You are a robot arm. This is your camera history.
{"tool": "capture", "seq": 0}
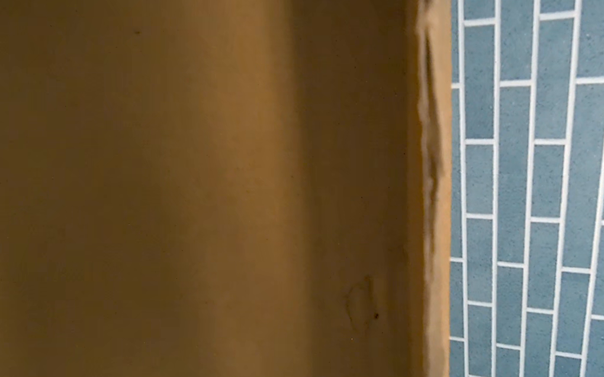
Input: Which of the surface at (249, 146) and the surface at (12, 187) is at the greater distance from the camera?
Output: surface at (12, 187)
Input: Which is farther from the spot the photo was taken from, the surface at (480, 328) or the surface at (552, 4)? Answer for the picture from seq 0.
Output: surface at (480, 328)
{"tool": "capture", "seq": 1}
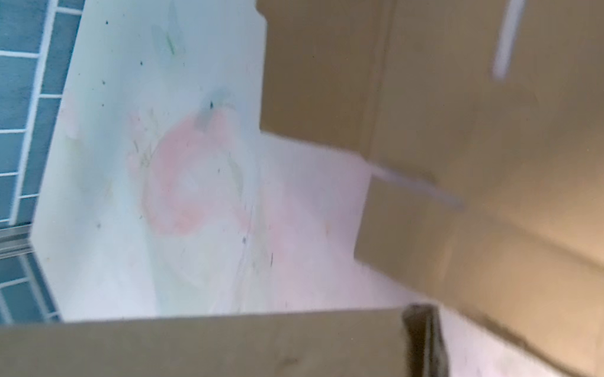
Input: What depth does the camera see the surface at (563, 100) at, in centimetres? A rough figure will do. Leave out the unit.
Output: 13
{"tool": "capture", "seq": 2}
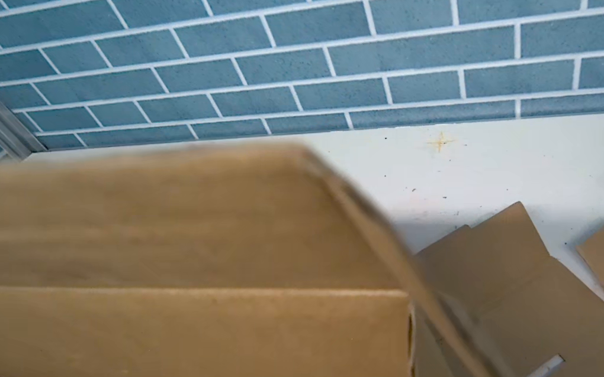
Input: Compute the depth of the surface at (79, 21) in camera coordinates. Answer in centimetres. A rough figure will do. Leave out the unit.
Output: 61
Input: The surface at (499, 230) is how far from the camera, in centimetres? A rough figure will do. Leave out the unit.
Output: 27
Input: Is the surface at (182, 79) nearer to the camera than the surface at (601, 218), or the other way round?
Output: surface at (601, 218)
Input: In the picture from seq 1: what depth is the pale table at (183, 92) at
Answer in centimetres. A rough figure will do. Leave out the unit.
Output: 34
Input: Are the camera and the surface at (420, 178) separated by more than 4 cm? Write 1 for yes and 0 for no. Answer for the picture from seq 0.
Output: 1
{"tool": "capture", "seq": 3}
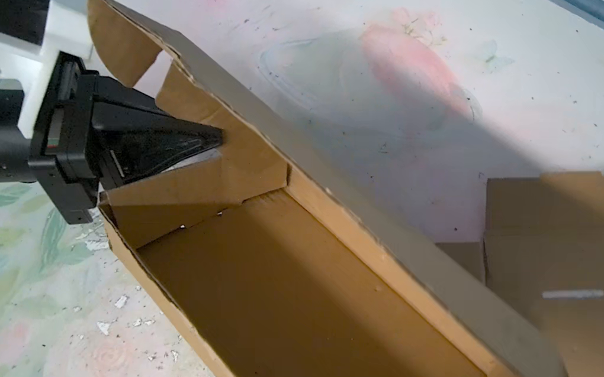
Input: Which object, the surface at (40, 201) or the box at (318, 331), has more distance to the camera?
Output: surface at (40, 201)
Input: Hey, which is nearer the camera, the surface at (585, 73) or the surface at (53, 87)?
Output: surface at (53, 87)
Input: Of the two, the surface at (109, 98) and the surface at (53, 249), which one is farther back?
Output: surface at (53, 249)
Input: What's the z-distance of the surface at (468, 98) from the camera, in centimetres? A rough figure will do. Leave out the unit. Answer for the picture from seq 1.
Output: 16
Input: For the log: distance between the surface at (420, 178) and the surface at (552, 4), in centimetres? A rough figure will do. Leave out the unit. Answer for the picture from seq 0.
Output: 43
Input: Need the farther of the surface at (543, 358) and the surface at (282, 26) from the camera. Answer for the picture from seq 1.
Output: surface at (282, 26)
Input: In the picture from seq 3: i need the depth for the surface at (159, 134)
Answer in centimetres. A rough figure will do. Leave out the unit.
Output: 34
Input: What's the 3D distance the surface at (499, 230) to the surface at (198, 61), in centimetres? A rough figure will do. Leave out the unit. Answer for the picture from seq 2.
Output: 45
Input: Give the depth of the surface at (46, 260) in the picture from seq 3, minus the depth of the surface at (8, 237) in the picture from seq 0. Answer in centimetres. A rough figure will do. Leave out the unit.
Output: 32
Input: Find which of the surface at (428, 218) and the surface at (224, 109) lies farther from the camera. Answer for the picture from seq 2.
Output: surface at (224, 109)
